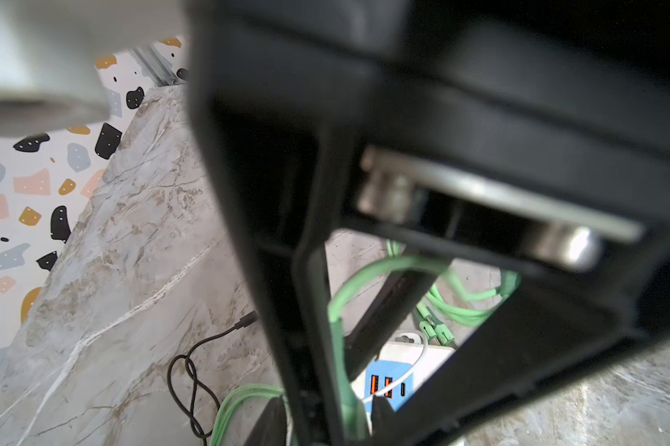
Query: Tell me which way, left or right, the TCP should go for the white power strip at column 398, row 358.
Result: right
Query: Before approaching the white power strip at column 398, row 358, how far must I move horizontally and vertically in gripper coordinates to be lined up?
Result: right by 4.9 cm; down by 7.0 cm
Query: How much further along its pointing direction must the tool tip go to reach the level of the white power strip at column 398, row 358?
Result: 8.8 cm
